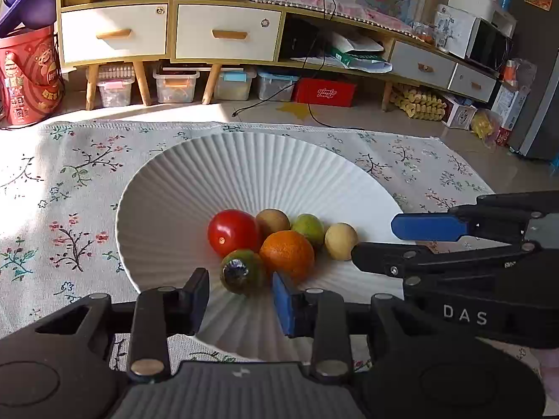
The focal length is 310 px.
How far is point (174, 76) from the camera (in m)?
1.060
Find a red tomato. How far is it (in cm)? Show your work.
Pixel: (232, 229)
Endpoints: (208, 236), (259, 228)
Size in the image = sqrt((259 - 208)**2 + (236 - 228)**2) = 52 px
Actual size ~ 3.4 cm
Depth = focal length * actual size / size in the image = 310 * 3.4 / 52 = 20.3 cm
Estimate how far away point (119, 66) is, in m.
0.979
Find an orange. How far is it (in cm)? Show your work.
Pixel: (286, 251)
Endpoints: (263, 242), (314, 266)
Size in the image = sqrt((314 - 263)**2 + (266 - 242)**2) = 56 px
Actual size ~ 3.7 cm
Depth = focal length * actual size / size in the image = 310 * 3.7 / 56 = 20.5 cm
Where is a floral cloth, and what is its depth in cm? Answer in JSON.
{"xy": [15, 212], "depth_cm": 22.2}
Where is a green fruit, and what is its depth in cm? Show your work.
Pixel: (241, 270)
Endpoints: (220, 274), (266, 270)
Size in the image = sqrt((266 - 220)**2 + (274 - 270)**2) = 46 px
Actual size ~ 2.6 cm
Depth = focal length * actual size / size in the image = 310 * 2.6 / 46 = 17.5 cm
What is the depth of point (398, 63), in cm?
117.0
